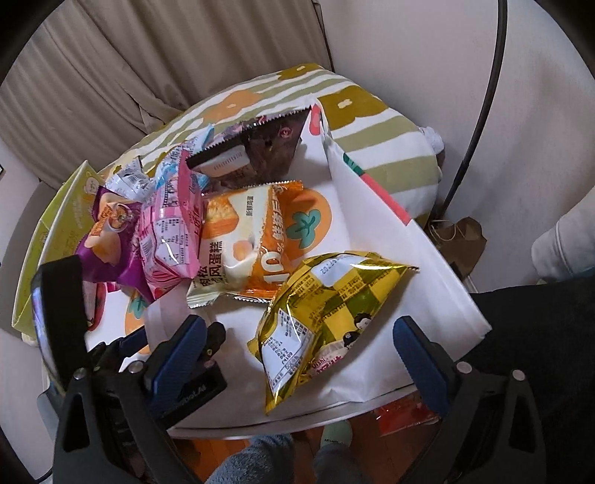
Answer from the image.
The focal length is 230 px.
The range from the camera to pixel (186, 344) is 3.3 inches.
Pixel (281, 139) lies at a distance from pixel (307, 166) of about 2.8 inches.
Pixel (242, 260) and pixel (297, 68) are 44.2 inches apart.
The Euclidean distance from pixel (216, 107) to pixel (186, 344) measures 41.1 inches.
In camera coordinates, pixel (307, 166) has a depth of 9.3 inches.
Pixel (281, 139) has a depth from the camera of 6.7 inches.
